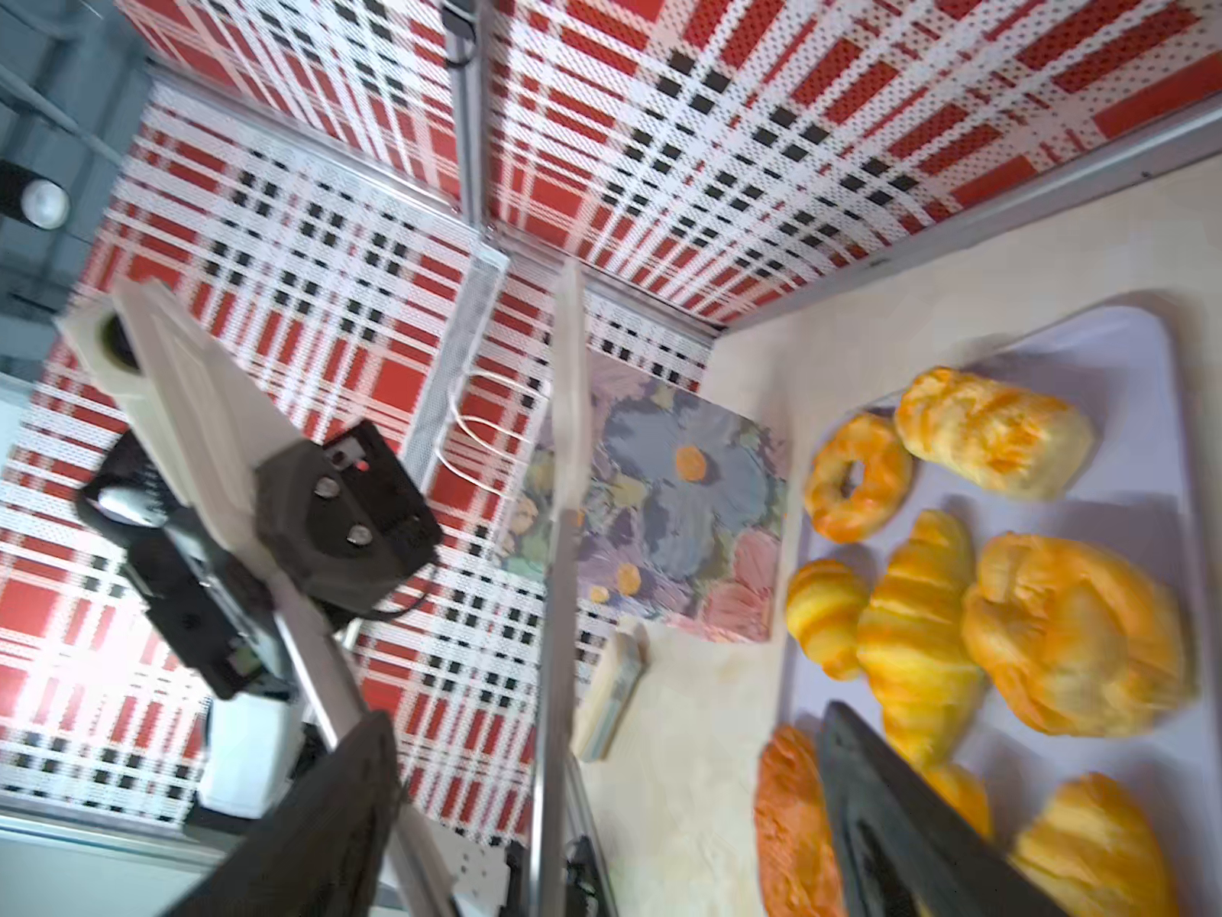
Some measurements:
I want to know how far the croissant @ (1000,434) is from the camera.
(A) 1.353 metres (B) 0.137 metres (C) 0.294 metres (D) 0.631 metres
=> (C)
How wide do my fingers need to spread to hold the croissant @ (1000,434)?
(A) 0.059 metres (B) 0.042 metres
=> (A)
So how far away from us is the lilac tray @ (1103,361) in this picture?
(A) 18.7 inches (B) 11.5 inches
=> (B)
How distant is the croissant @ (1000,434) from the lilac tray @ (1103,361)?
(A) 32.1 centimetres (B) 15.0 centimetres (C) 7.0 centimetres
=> (C)
